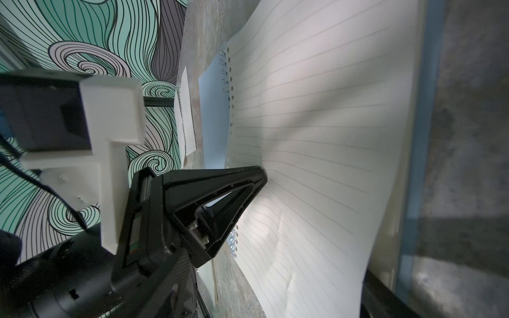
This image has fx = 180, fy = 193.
- Sideways, where's the lined notebook near (322, 58) compared to the fingertips?
- 3.5 cm right
